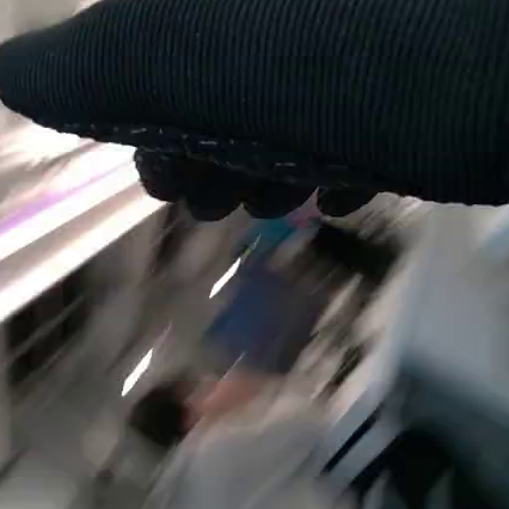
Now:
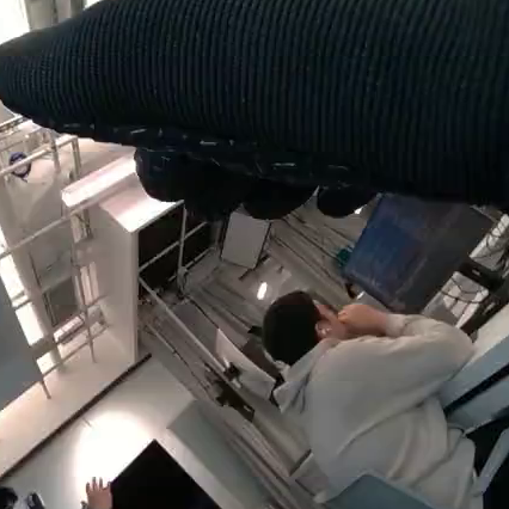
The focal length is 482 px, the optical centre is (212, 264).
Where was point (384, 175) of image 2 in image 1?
on the gripper
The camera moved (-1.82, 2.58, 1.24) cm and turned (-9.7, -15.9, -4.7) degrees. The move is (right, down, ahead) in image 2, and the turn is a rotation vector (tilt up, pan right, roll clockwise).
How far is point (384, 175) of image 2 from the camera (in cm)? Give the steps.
In image 1: it moves with the camera, so can't triangulate
Estimated depth ≈ 6.3 cm
